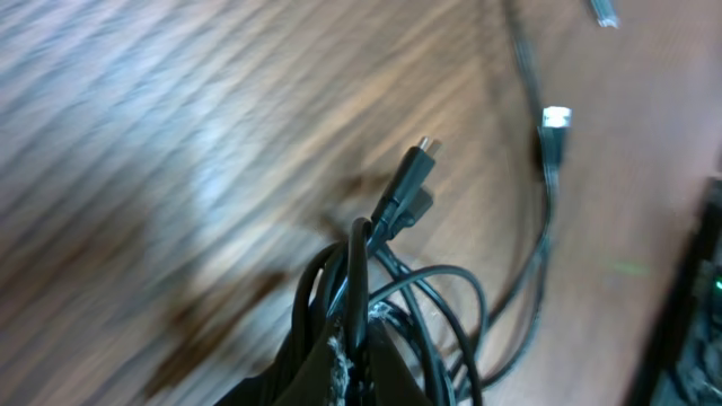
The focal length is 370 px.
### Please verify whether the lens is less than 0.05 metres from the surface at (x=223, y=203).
no

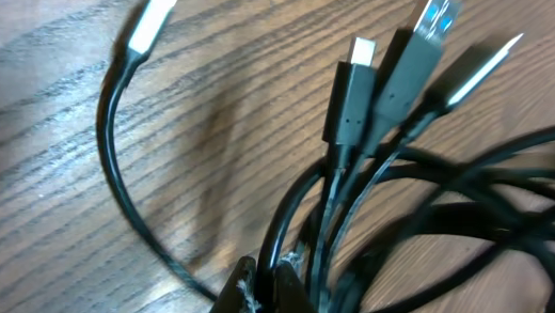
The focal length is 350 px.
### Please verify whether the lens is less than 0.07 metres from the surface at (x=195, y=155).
no

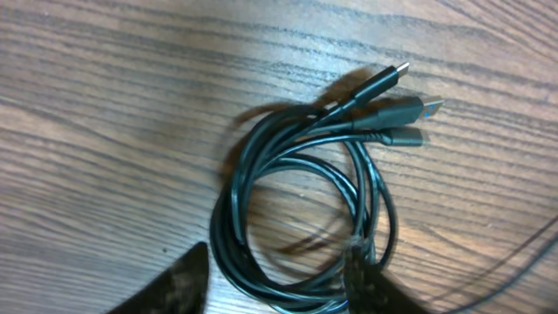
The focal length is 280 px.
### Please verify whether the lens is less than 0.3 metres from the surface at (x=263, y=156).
yes

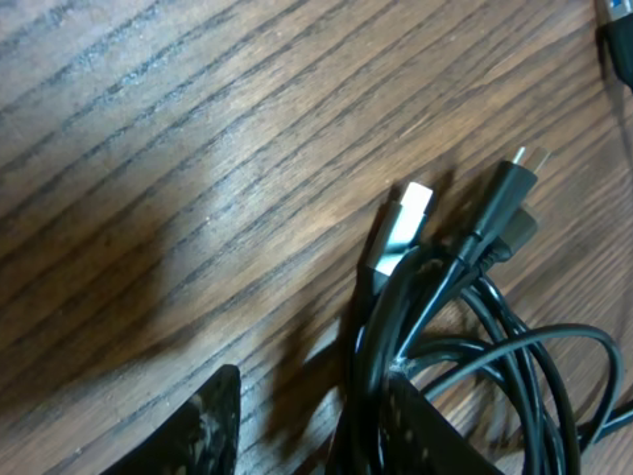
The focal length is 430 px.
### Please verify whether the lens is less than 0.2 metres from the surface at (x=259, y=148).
yes

